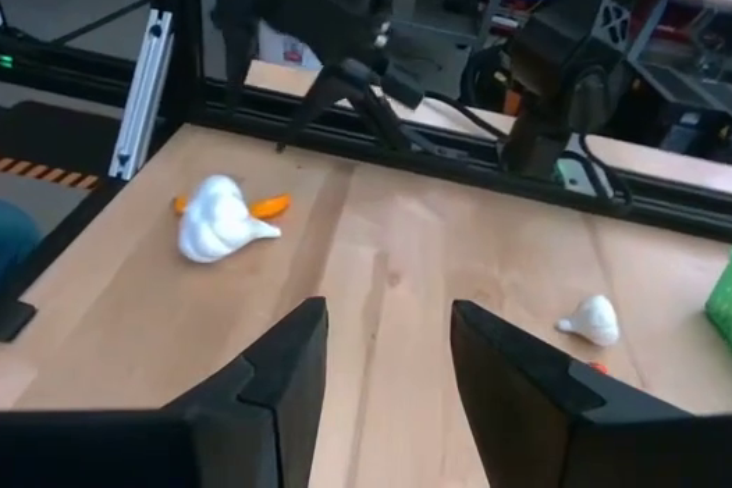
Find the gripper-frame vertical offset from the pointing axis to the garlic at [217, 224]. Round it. 4 centimeters down.
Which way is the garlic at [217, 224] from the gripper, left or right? Left.
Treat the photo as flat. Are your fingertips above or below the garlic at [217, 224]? Below.
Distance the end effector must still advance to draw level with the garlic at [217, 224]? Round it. 19 centimeters.
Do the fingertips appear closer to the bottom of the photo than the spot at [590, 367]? No.
